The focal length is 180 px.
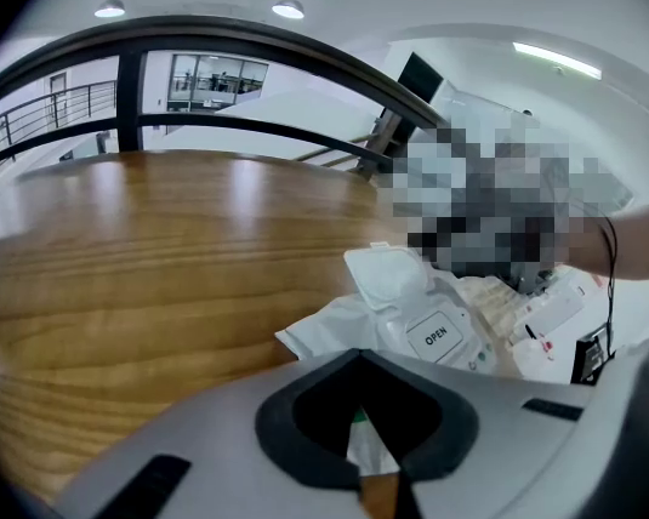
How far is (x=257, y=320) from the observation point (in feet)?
0.460

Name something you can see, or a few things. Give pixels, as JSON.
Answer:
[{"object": "dark railing", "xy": [265, 44]}]

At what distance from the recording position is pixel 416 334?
12.1cm

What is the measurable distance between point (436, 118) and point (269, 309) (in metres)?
0.759

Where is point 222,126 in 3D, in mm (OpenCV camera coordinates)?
(-266, -330, 382)

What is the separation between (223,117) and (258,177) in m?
0.252

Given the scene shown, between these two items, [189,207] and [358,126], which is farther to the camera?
[358,126]

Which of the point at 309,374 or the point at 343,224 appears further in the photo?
the point at 343,224

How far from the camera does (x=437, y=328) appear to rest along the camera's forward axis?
0.409 feet

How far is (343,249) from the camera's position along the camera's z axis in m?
0.235

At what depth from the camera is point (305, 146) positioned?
178.1cm

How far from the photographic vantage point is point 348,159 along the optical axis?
6.641 feet

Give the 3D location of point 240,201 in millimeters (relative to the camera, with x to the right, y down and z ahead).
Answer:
(-117, -79, 242)

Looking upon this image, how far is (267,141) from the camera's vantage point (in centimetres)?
162.4

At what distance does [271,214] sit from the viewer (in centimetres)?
24.2

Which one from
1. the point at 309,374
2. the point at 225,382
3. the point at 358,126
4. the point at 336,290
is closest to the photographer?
the point at 309,374

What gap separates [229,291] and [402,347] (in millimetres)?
144

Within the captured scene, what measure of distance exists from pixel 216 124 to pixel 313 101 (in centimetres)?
163.0
